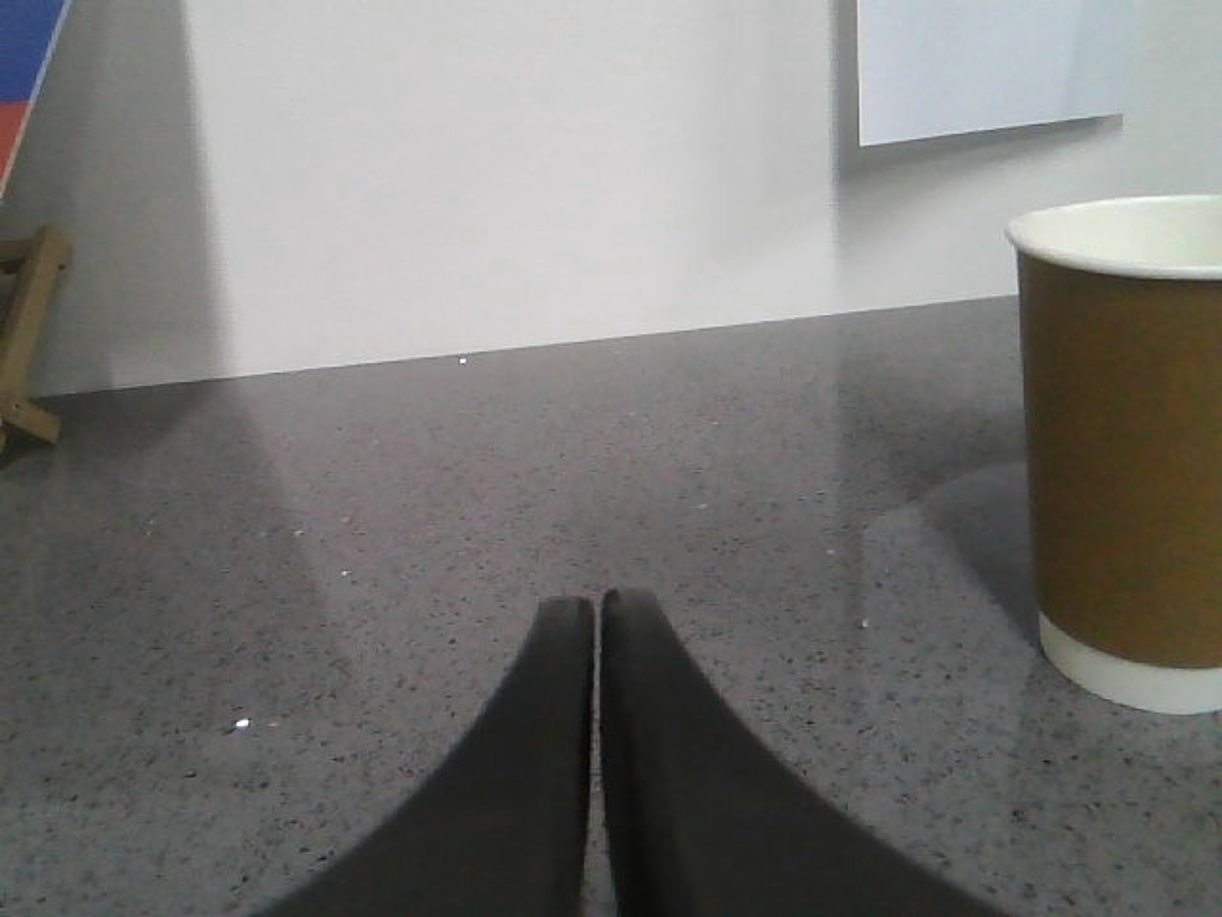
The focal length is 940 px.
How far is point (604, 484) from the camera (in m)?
0.402
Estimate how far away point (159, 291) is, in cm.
65.0
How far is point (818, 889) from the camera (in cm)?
6.1
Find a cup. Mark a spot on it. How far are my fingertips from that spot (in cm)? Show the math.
Where the fingertips would meet: pixel (593, 651), depth ~ 12.0 cm
Cup: pixel (1127, 449), depth ~ 24.8 cm
Forward = object depth - fingertip depth = 24.8 - 12.0 = 12.8 cm
Right of the fingertips ~ 13.9 cm
Down from the fingertips ~ -2.1 cm
Distance = sqrt(forward**2 + right**2 + down**2) = sqrt(12.8**2 + 13.9**2 + (-2.1)**2) = 19.0 cm
